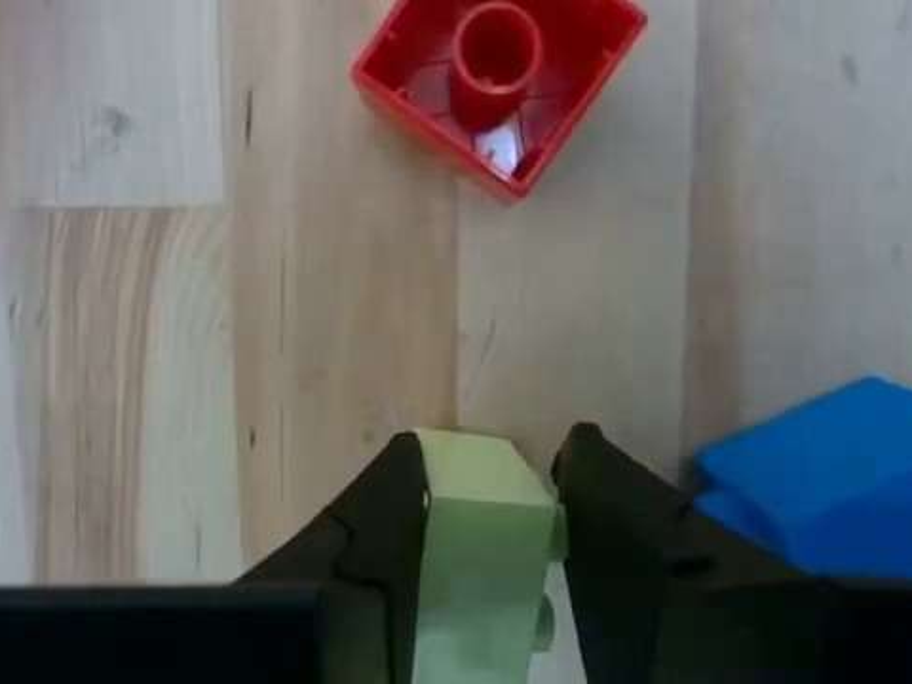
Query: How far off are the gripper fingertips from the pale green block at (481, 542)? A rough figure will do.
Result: 24 millimeters
